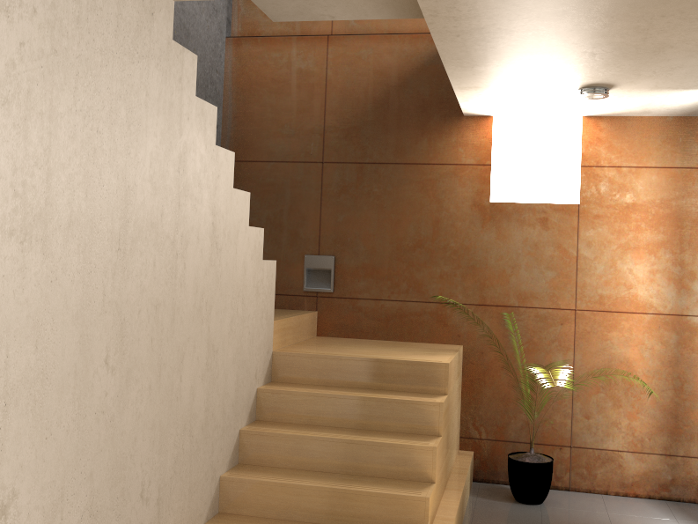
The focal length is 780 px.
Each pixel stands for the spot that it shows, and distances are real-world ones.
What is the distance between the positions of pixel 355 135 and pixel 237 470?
258 centimetres

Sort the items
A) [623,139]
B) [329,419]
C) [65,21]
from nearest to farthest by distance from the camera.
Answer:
[65,21], [329,419], [623,139]

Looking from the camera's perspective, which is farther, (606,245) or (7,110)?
(606,245)

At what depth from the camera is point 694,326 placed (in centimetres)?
508

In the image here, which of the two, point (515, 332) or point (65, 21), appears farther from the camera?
point (515, 332)

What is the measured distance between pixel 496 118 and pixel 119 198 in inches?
131

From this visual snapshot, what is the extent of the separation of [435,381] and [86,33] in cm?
273

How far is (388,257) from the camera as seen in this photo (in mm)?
5532

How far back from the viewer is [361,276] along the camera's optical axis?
558 cm

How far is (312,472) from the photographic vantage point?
407 cm

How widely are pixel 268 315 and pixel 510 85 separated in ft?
6.33

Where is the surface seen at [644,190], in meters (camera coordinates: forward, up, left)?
(5.15, 0.48, -1.97)

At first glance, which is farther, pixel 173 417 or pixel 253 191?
pixel 253 191

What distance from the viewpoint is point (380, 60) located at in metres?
5.55

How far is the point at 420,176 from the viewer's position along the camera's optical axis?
5.49 meters

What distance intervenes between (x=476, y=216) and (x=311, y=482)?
2.32m

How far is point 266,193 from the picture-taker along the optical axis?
5739 millimetres

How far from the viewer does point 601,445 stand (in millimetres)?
5210

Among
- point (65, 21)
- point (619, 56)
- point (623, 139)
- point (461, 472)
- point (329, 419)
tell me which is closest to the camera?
point (65, 21)

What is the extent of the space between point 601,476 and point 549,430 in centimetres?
44

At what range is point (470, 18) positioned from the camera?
10.7ft

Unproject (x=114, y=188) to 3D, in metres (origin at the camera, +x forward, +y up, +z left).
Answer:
(2.82, 0.27, 0.84)

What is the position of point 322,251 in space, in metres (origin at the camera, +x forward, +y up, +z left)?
(5.64, 0.08, 0.19)
